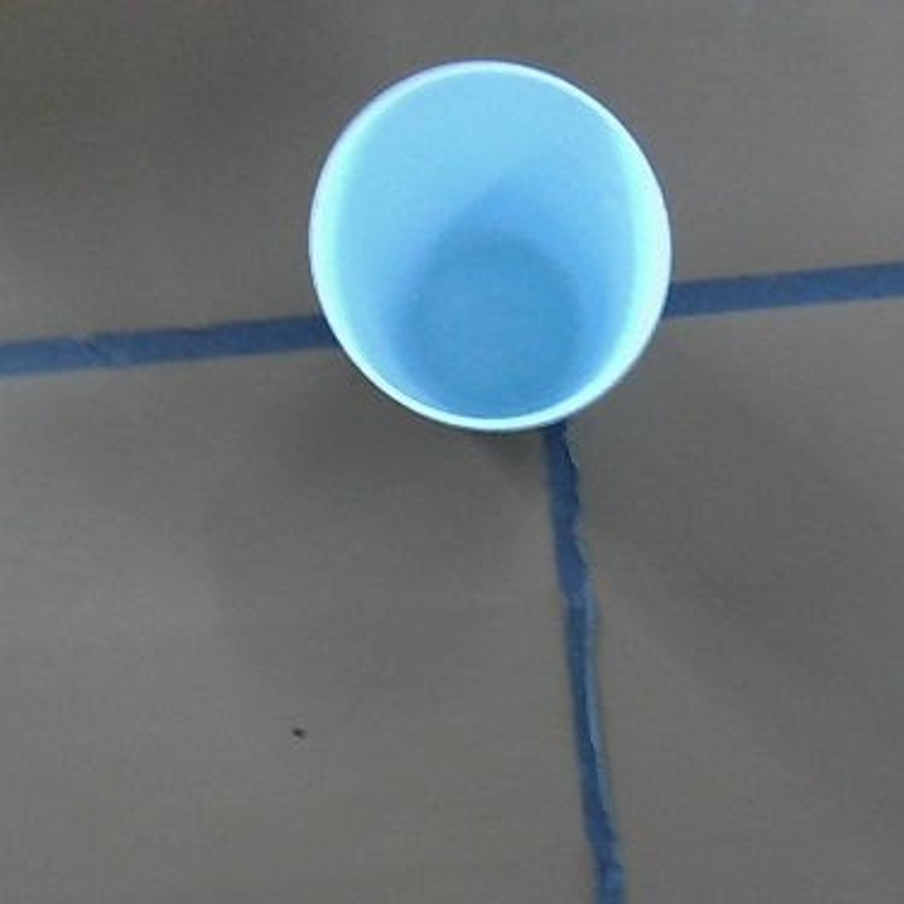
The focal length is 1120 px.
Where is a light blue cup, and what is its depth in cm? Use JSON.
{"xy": [488, 230], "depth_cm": 30.9}
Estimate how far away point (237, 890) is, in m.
0.324
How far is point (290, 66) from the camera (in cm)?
31.9
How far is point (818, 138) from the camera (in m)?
0.320
